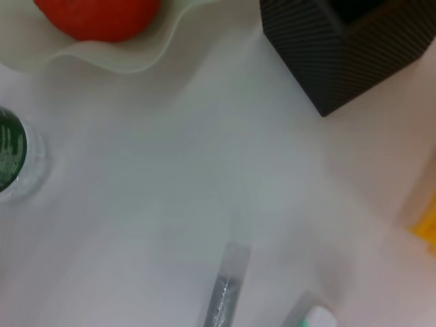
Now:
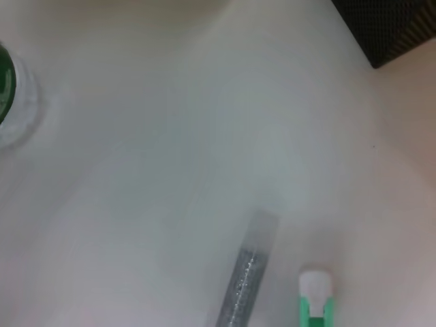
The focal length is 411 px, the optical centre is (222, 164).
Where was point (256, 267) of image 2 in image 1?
[230, 291]
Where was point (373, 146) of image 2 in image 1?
[325, 183]
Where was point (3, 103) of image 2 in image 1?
[16, 163]
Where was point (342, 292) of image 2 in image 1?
[304, 310]
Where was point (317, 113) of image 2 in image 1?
[277, 156]
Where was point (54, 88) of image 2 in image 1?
[59, 146]
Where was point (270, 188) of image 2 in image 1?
[240, 222]
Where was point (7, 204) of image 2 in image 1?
[21, 246]
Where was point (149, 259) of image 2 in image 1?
[140, 288]
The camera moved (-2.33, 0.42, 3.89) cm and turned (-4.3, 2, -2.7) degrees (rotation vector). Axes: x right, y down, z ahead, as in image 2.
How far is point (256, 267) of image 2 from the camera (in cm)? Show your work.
Same point in image 1: (230, 291)
Lens distortion: small
Without the rotation = (230, 291) rotated by (4.3, -2, 2.7) degrees = (210, 258)
Parallax in x = 210 - 256 = -46 px
Pixels from centre = 210 - 222 = -12 px
Depth = (focal length × move right - pixels from centre × move ahead) / parallax = (411 × (-2.33) - (-12) × 3.89) / (-46) = (-957.63 - (-46.68)) / (-46) = -910.95 / (-46) = 19.8 cm
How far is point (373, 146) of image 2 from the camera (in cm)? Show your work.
Same point in image 1: (325, 183)
Lens distortion: small
Without the rotation = (325, 183) rotated by (4.3, -2, 2.7) degrees = (310, 157)
Parallax in x = 310 - 373 = -63 px
Pixels from centre = 310 - 222 = 88 px
Depth = (focal length × move right - pixels from centre × move ahead) / parallax = (411 × (-2.33) - 88 × 3.89) / (-63) = (-957.63 - 342.32) / (-63) = -1299.95 / (-63) = 20.6 cm
